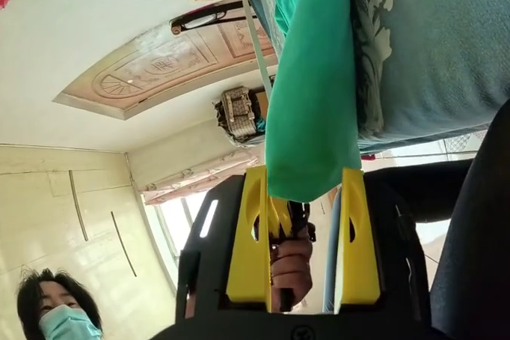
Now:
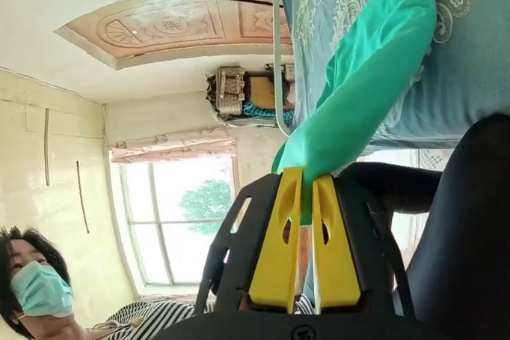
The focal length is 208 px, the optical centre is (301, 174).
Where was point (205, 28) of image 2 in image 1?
[196, 59]
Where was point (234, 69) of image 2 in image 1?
[237, 90]
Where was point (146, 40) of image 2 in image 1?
[143, 85]
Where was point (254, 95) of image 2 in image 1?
[263, 111]
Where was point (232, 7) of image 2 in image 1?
[213, 31]
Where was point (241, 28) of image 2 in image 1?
[231, 49]
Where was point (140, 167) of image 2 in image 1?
[174, 204]
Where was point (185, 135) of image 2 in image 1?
[208, 164]
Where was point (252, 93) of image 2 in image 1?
[261, 109]
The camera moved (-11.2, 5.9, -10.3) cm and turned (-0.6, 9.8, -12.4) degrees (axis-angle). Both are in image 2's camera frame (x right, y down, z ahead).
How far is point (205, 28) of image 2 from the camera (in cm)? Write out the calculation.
In image 1: (196, 59)
Lens distortion: too large to triangulate
Depth by eye ≈ 170.6 cm
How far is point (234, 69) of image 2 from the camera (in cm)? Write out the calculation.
In image 1: (237, 90)
Lens distortion: too large to triangulate
Depth by eye ≈ 247.1 cm
